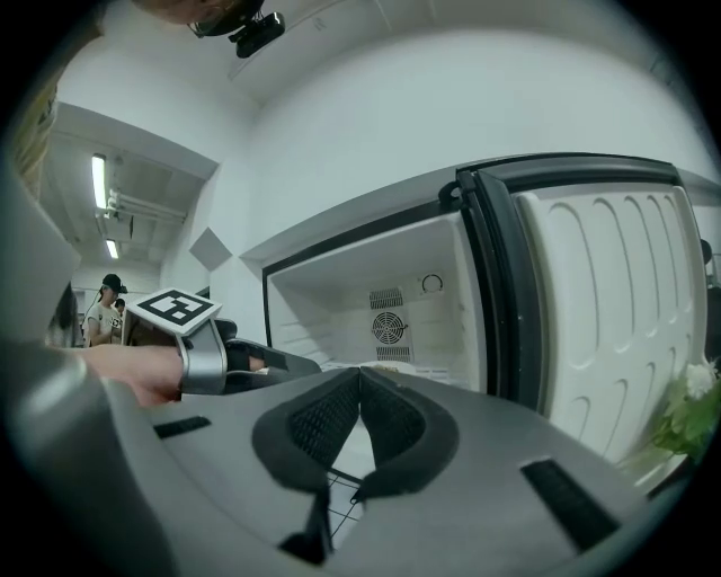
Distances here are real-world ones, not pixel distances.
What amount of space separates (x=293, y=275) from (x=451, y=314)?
13.48 inches

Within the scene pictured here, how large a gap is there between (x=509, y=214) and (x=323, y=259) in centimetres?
24.5

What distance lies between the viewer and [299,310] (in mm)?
395

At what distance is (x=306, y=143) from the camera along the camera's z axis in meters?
0.63

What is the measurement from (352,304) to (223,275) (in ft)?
2.71

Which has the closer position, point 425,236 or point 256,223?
point 425,236

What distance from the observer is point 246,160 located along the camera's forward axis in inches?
33.25

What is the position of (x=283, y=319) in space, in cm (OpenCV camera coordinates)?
(-17.2, 7.4, 35.4)

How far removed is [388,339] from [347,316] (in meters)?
0.13

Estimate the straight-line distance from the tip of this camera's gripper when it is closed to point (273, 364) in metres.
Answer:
0.08

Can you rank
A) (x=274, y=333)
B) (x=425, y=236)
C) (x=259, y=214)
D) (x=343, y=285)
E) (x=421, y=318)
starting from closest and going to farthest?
(x=425, y=236) < (x=274, y=333) < (x=421, y=318) < (x=343, y=285) < (x=259, y=214)

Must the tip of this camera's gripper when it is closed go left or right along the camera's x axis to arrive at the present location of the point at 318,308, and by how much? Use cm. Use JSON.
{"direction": "left", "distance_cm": 10.8}

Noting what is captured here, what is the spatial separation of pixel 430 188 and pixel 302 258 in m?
0.47

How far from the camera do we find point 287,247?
79.5 cm

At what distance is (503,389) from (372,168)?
1.996 feet

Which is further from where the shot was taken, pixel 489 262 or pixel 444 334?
pixel 444 334

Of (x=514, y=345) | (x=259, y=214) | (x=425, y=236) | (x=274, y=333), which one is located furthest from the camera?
(x=259, y=214)

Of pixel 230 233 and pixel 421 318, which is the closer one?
pixel 421 318

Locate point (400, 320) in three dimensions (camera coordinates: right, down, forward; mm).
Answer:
(95, 83, 399)

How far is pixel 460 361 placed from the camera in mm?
318

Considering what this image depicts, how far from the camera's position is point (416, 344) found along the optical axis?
375 mm

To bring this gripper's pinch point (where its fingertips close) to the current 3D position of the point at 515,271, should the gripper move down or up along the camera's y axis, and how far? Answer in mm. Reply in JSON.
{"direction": "up", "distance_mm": 65}

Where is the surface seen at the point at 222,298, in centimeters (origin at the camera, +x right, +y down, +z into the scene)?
(-77.9, 6.7, 80.1)

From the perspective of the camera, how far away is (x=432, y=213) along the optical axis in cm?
18.4

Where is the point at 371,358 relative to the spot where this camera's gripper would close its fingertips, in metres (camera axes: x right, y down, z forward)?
(0.034, 0.140, 0.324)

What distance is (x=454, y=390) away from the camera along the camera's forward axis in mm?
70

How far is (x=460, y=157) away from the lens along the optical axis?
1.221ft
